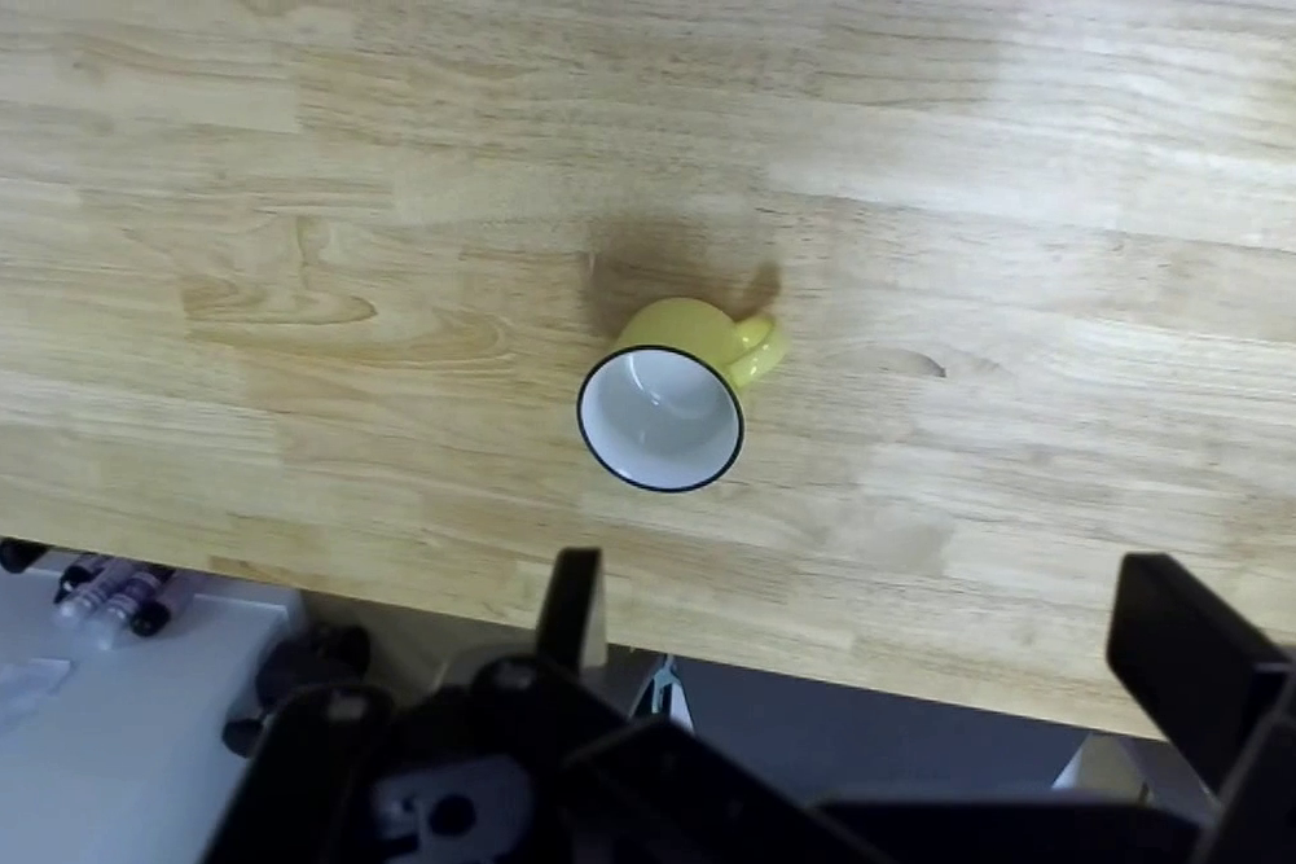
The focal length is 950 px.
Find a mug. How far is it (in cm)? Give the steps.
Location: (660, 412)
Edges: (630, 482), (712, 306)
Apparent size = √((712 - 630)² + (482 - 306)²) = 194 px
Actual size ≈ 11.5 cm
Distance = focal length · actual size / apparent size = 950 · 11.5 / 194 = 56.3 cm
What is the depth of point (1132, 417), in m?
0.576
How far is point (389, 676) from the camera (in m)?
1.906
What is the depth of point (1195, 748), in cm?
13.4
